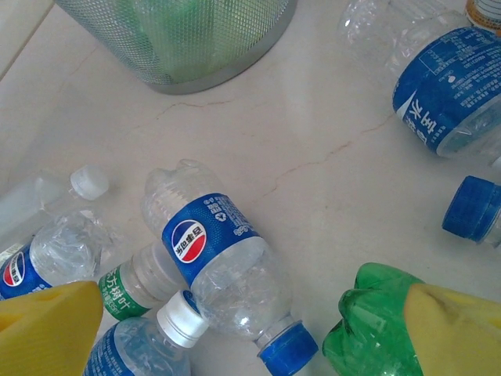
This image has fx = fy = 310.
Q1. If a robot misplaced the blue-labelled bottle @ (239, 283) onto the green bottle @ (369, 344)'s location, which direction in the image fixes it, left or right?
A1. left

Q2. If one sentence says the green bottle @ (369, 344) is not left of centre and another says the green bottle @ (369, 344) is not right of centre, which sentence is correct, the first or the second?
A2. the first

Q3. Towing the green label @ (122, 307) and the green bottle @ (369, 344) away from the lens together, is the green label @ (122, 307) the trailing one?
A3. no

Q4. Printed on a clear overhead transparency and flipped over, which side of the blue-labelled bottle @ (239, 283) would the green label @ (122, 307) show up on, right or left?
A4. right

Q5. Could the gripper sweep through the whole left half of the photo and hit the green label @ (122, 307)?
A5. yes

